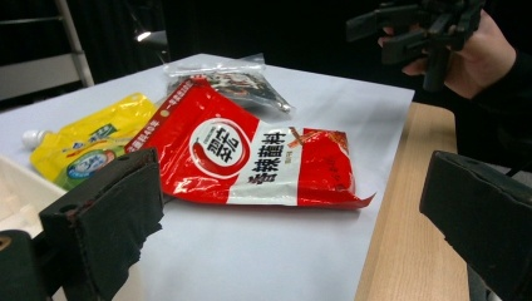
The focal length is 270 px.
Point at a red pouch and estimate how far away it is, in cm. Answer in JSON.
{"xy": [235, 161], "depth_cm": 28.0}
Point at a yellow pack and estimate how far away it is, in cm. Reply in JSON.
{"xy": [74, 151], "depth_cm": 27.3}
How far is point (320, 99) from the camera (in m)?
0.453
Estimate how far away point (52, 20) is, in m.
1.481
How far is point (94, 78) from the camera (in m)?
2.149
